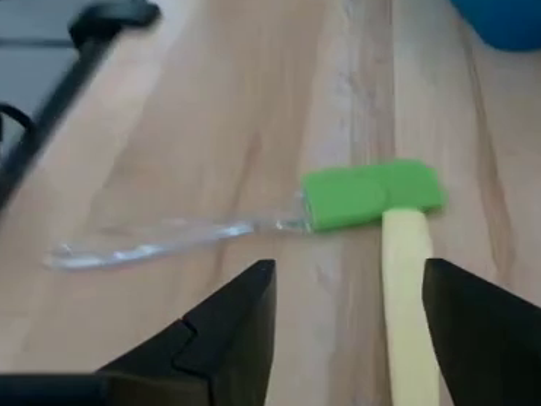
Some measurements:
Find the depth of point (298, 322). Measure in mm.
174 millimeters
Between point (215, 286) and point (530, 399), what's the distance, in mm?
138 millimeters
Identify the one closer to the camera: point (235, 86) or point (111, 294).
Point (111, 294)
What is the Euclidean distance between point (111, 294) and point (235, 86), in mm?
140 millimeters
